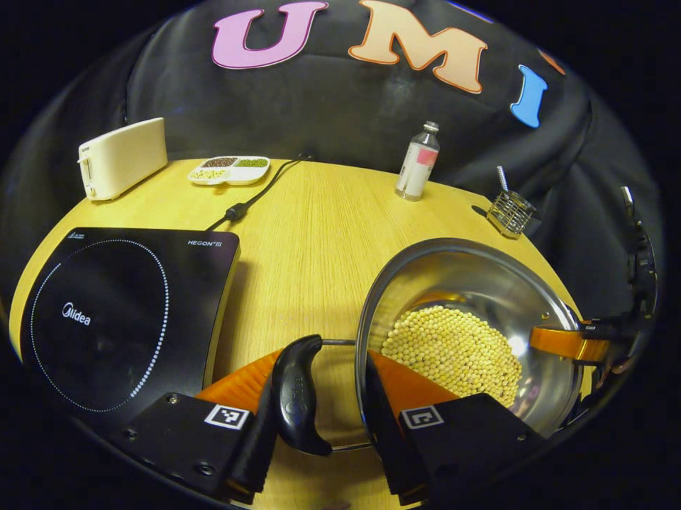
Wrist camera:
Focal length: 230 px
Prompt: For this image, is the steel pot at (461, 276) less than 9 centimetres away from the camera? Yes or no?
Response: no

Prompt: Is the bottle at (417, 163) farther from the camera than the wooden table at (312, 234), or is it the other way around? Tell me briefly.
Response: That would be the bottle.

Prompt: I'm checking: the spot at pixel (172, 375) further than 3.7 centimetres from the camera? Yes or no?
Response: yes

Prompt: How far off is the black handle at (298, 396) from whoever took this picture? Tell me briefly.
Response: About 8.4 centimetres from the camera.

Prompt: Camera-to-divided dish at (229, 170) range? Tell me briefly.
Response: Depth: 37.1 centimetres.

